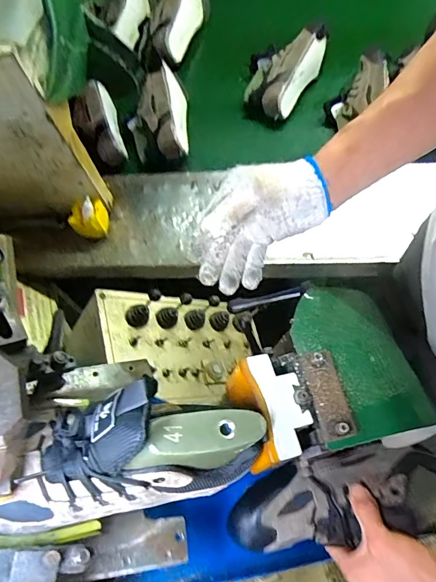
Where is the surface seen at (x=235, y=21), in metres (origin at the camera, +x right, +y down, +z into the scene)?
(0.060, -0.699, 1.268)

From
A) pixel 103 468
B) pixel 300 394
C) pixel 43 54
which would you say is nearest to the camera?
pixel 103 468

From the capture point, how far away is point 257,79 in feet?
3.507

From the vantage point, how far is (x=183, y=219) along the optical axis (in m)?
0.921

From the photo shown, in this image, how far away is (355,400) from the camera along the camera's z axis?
37.8 cm

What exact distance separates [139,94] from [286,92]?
1.075 feet

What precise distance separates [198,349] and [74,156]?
409 mm

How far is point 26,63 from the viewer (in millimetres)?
700

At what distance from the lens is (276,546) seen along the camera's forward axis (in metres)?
0.423

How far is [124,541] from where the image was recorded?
0.372 meters

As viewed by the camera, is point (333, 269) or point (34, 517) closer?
point (34, 517)

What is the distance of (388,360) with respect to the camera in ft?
1.356

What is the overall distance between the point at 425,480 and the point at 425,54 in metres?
0.440

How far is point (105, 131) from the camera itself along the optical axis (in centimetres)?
103.4

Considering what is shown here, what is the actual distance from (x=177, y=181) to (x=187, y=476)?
0.748 m

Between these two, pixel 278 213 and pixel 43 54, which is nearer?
pixel 278 213

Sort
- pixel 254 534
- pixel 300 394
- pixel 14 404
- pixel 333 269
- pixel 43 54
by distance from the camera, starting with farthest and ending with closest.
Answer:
1. pixel 333 269
2. pixel 43 54
3. pixel 254 534
4. pixel 300 394
5. pixel 14 404

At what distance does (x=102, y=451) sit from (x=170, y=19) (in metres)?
1.157

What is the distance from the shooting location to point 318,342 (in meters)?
0.408

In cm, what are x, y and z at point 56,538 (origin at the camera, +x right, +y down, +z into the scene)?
(-13.5, 21.1, 32.7)

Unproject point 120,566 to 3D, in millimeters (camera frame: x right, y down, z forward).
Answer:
(-91, 262, 355)

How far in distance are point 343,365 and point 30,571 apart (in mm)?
313

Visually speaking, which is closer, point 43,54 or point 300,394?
point 300,394
